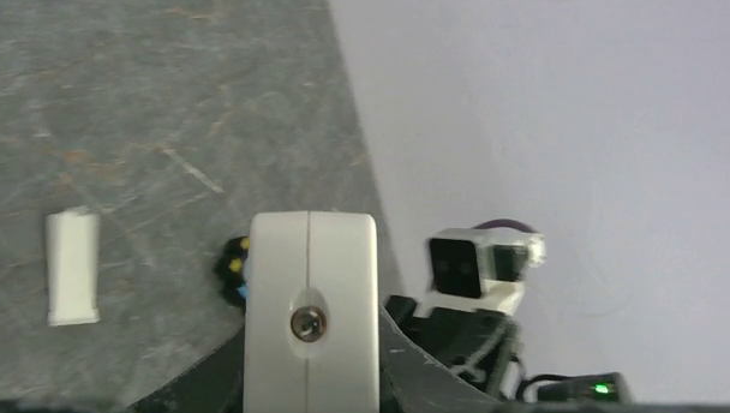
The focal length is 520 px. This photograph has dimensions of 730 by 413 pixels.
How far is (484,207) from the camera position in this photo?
2.376 ft

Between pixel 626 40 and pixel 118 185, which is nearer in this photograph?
pixel 118 185

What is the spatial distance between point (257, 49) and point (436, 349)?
1.187 ft

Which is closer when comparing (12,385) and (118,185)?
(12,385)

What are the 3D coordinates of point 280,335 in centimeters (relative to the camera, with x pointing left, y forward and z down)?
(1.2, 7.0, 1.8)

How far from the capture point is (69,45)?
0.32 m

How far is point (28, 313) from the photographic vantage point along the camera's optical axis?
25.3 centimetres

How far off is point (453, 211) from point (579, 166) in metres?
0.17

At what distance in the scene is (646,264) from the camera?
0.66m

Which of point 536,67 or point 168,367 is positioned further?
point 536,67

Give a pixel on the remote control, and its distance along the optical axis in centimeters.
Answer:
[310, 311], 7.3 centimeters

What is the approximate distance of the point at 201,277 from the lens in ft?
1.23

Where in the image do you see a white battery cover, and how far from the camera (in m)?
(72, 267), 0.281 m

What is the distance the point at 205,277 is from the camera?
37.9 centimetres

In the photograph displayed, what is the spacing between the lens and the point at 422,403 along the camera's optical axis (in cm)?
7.4

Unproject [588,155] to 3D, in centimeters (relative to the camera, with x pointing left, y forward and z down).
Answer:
(-27.7, 67.2, -6.2)

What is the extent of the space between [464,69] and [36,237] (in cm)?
57.7

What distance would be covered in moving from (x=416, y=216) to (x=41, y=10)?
54.2 cm

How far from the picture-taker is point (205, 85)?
43.5cm
